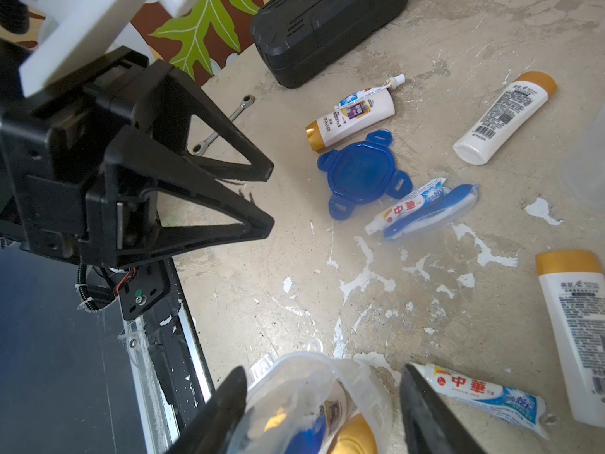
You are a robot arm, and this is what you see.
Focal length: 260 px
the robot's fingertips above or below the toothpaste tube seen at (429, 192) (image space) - Below.
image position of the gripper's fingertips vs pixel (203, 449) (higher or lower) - Higher.
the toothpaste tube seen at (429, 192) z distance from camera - 28.5 centimeters.
